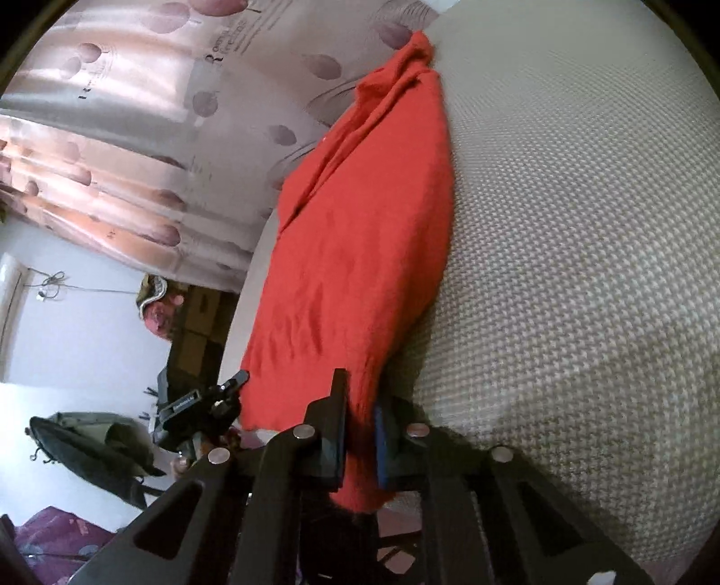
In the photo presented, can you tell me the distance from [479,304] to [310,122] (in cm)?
63.2

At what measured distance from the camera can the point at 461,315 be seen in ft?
0.346

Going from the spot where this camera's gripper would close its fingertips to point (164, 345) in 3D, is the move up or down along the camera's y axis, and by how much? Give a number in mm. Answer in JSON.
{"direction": "down", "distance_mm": 213}

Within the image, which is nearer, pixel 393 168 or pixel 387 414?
pixel 387 414

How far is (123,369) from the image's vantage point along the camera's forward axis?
1.193 metres

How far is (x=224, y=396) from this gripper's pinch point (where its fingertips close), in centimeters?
26.7

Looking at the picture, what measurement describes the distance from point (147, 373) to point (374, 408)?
1.778 metres

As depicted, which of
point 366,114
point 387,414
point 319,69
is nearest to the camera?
point 387,414

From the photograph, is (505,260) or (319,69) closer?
(505,260)

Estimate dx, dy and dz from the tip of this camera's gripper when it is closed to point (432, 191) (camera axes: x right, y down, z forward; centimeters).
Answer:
(3.7, -9.5, 0.2)

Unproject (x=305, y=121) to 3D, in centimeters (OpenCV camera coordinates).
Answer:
(-12.3, -43.0, 54.0)

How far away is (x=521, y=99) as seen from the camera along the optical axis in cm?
10.2

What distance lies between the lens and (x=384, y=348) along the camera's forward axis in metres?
0.109

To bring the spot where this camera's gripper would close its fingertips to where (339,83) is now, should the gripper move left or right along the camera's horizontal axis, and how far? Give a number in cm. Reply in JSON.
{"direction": "left", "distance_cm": 4.0}

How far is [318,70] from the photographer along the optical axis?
0.399 metres

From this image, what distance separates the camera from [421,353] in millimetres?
116

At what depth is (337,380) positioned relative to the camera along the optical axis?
0.356 ft

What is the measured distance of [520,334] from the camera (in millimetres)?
80

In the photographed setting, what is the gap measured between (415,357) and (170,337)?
1.478m

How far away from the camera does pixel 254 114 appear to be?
0.516 metres

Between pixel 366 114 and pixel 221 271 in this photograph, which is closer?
pixel 366 114

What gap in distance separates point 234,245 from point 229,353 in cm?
49.6

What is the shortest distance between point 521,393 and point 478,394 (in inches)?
0.67

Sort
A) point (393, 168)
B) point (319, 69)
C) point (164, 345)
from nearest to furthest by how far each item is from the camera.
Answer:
1. point (393, 168)
2. point (319, 69)
3. point (164, 345)

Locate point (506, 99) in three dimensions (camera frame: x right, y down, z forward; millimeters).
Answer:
(89, -122, 113)

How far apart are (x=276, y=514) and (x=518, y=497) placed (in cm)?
5.7

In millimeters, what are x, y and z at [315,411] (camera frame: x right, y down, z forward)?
(-15, 38, 93)
